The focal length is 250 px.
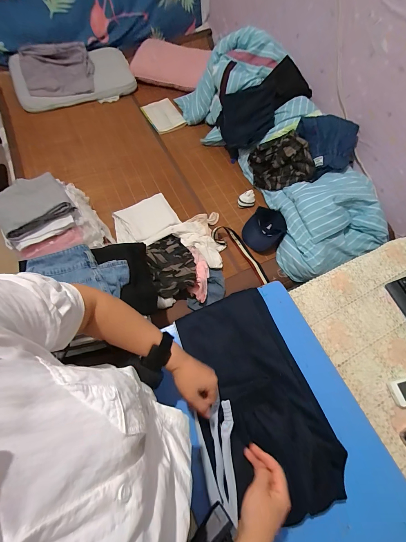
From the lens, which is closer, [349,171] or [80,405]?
[80,405]

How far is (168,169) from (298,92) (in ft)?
2.441

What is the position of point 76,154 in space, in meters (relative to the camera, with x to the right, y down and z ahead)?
(-0.786, -0.723, 1.548)

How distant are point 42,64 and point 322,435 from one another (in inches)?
87.54

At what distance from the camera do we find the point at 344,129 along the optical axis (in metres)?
1.107

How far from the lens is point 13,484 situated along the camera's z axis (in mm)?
149

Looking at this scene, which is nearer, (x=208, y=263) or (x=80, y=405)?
(x=80, y=405)

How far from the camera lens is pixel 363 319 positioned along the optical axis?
654 millimetres

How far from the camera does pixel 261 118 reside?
1.254 metres

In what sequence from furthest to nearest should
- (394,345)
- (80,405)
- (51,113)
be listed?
1. (51,113)
2. (394,345)
3. (80,405)

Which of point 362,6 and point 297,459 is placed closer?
point 297,459

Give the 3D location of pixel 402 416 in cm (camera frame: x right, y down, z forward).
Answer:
(44.6, 32.6, 55.9)

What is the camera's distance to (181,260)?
101.5 cm

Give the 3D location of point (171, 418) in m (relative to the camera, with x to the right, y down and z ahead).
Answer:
(-0.046, 0.215, 0.364)

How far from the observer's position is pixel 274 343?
0.585 meters

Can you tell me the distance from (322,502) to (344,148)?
1.217m

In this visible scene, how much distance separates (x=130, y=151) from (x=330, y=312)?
132.2cm

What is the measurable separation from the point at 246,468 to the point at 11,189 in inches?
45.26

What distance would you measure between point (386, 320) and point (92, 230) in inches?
40.77

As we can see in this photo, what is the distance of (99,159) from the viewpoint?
1480mm

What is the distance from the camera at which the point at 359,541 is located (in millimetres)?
454

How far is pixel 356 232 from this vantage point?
107.7 centimetres

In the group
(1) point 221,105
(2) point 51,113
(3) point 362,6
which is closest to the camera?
(3) point 362,6
